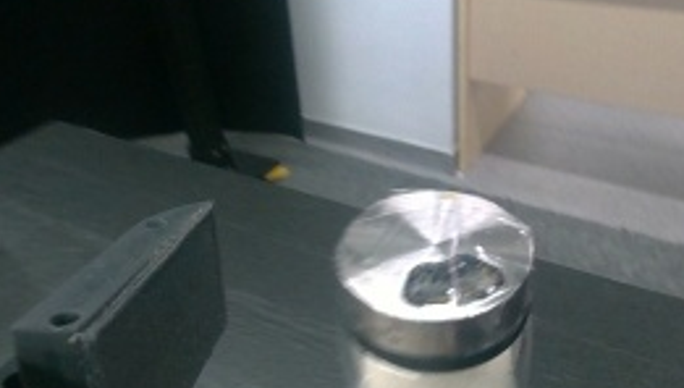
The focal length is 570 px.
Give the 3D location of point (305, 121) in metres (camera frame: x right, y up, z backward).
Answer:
(-0.129, 0.268, -2.152)

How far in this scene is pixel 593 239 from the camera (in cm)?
160.5

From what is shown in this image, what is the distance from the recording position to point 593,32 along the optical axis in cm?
144.2

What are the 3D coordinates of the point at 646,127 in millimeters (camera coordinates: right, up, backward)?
(1130, 249, -1998)

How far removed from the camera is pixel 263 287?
37.9 cm

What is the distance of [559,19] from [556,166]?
57.5 cm

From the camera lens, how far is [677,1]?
1289 mm

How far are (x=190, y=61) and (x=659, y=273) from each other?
142.3cm

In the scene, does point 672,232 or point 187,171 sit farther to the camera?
point 672,232

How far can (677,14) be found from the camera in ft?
4.281

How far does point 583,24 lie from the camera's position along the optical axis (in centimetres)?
144.8

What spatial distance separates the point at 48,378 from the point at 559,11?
160.9 centimetres

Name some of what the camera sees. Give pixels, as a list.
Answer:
- jar (436,336)

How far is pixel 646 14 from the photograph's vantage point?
134.6cm

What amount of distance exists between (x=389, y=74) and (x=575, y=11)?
62.4 centimetres

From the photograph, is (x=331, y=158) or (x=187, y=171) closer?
(x=187, y=171)

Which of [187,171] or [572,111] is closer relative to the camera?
[187,171]

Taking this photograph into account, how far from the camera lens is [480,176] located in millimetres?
1872
